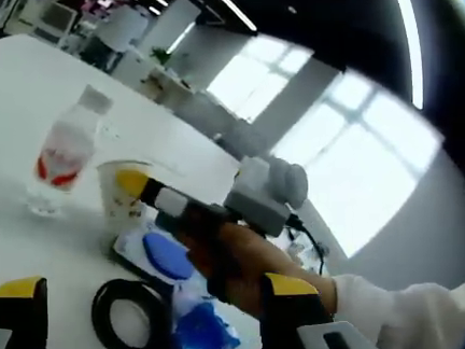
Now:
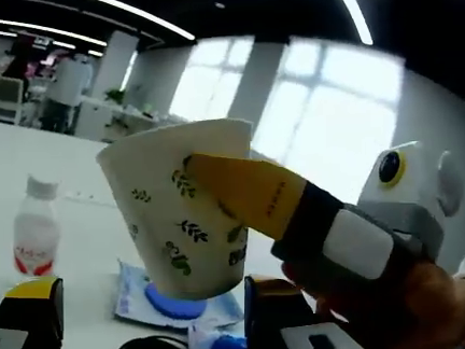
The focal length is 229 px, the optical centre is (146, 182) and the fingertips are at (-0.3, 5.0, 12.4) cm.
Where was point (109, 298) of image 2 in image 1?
[106, 233]
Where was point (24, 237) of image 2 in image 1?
[57, 142]
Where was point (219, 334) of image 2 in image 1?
[201, 301]
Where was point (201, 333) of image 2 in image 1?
[186, 295]
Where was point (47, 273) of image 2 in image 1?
[67, 186]
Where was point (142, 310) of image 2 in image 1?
[137, 254]
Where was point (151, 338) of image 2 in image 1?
[135, 283]
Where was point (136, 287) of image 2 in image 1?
[138, 230]
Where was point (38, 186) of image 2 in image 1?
[94, 98]
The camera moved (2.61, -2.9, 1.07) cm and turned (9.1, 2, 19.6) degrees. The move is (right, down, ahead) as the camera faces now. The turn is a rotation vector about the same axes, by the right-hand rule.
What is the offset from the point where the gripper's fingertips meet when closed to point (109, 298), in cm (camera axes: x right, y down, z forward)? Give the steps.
Match in image 1: (106, 233)
Lens distortion: too large to triangulate
Estimated depth ~ 30.3 cm
Right of the camera ~ -5.5 cm
Down from the camera ~ 17.2 cm
Offset = (right, down, depth) - fingertips = (-5.5, 17.2, 30.3) - (-0.3, 5.0, 12.4) = (-5.2, 12.2, 17.9) cm
Would closing now pinch that exact spot? no
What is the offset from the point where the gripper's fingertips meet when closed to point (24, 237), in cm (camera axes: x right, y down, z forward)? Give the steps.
Match in image 1: (57, 142)
Lens distortion: too large to triangulate
Estimated depth ~ 20.0 cm
Right of the camera ~ -12.2 cm
Down from the camera ~ 5.5 cm
Offset = (right, down, depth) - fingertips = (-12.2, 5.5, 20.0) - (-0.3, 5.0, 12.4) = (-11.9, 0.5, 7.6) cm
Would closing now pinch that exact spot? no
